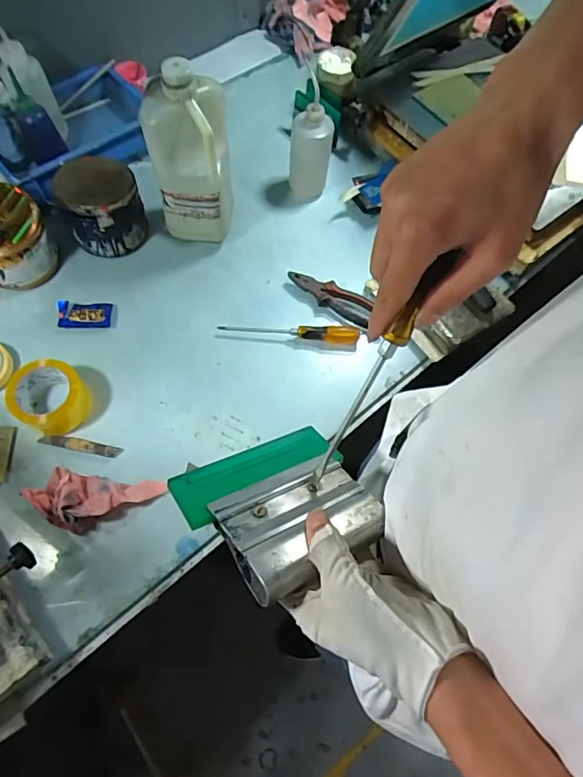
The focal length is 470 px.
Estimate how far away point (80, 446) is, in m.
0.719
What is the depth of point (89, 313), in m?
0.802
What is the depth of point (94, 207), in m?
0.772
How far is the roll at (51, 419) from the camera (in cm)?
72.3
